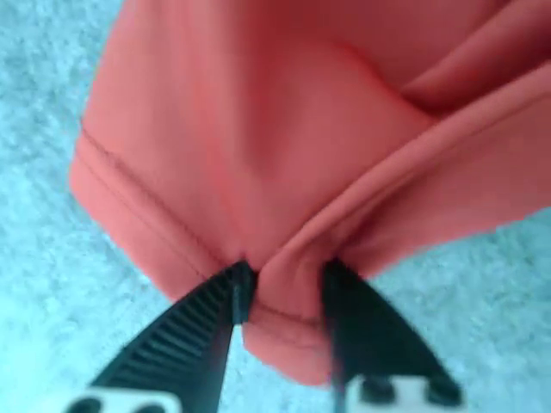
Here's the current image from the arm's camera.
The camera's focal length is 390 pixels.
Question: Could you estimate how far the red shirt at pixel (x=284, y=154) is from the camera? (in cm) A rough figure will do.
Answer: Somewhere near 11 cm.

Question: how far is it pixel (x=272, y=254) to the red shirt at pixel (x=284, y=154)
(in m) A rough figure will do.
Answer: Estimated: 0.03 m.

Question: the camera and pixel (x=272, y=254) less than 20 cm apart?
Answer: yes

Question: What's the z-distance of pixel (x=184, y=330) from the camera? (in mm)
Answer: I'd estimate 98 mm.

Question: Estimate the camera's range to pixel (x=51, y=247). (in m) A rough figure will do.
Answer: Its depth is about 0.14 m.

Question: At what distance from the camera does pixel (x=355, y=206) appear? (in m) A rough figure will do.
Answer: Looks like 0.11 m.

